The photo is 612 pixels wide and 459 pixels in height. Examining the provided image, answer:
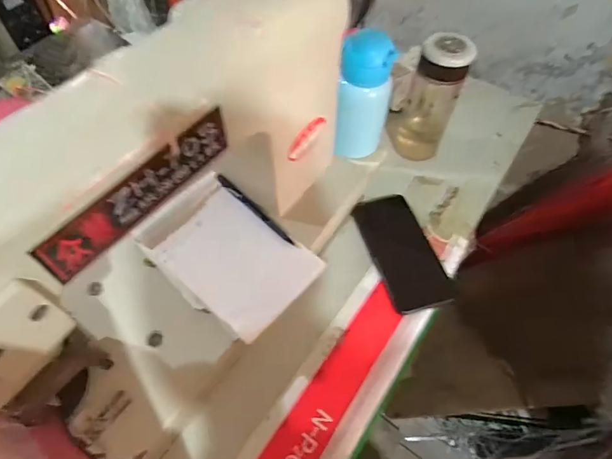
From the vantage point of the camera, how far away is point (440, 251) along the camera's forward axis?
52.8 centimetres

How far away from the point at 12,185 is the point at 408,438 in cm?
105.3

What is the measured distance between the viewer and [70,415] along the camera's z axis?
1.188 feet

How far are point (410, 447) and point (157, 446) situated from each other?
827 mm

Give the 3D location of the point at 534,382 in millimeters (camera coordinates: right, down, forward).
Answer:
(493, 332, 894)

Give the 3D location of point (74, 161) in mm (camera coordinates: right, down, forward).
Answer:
(-147, -43, 243)

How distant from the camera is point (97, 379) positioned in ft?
1.255

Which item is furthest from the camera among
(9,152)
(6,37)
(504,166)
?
(6,37)

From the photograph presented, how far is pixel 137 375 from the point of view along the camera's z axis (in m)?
0.388

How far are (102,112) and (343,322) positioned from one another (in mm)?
341

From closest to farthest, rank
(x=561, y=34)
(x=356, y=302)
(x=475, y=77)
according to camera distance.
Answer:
(x=356, y=302) → (x=561, y=34) → (x=475, y=77)

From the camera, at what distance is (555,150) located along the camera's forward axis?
2.857 feet

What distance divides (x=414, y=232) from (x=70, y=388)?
438 millimetres

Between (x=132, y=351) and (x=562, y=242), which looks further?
(x=562, y=242)

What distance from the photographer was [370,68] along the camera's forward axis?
51.2 cm

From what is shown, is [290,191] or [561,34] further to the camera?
[561,34]

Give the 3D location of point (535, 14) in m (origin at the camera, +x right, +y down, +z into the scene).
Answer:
(0.395, -0.371, 0.713)

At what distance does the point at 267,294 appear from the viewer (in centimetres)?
43.2

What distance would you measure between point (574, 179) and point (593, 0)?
32.1 centimetres

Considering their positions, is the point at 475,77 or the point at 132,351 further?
the point at 475,77

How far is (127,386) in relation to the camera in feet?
1.254

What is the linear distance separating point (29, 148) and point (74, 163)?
30 mm

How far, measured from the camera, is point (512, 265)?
0.981 metres
